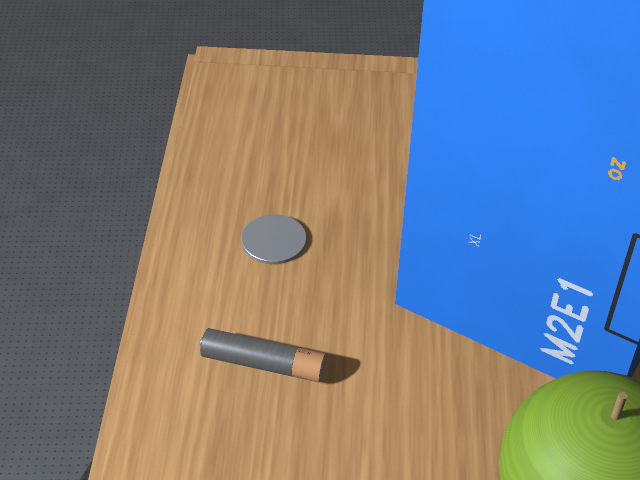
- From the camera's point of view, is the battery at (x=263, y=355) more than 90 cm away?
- No.
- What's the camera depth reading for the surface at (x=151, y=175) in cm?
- The depth is 225.3 cm.
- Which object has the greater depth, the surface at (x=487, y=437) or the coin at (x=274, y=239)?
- The coin at (x=274, y=239) is farther.
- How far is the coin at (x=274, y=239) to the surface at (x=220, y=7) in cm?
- 226.8 cm or so.
